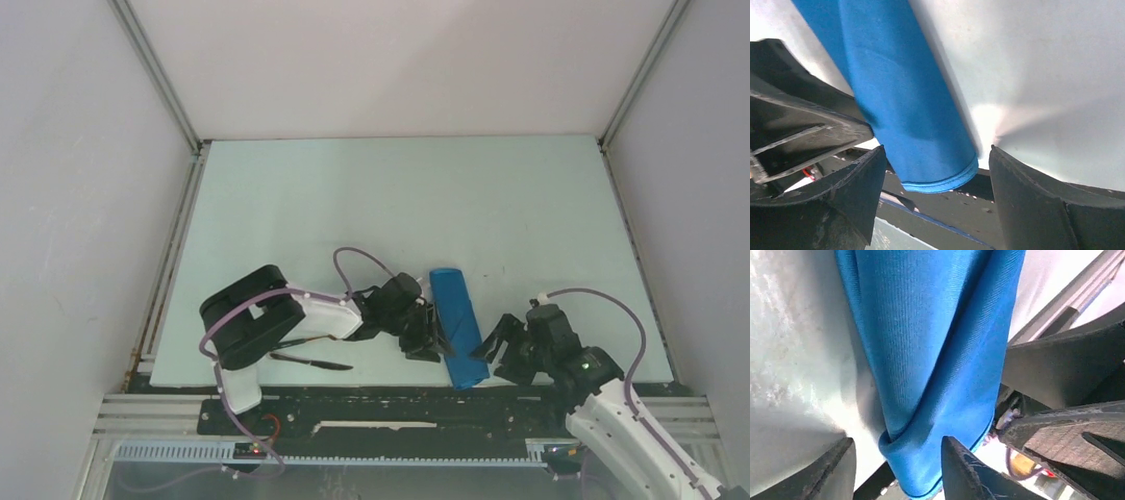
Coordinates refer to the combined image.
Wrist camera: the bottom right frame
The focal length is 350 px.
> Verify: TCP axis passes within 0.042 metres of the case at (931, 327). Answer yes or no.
no
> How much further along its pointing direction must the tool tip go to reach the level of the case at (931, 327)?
5 millimetres
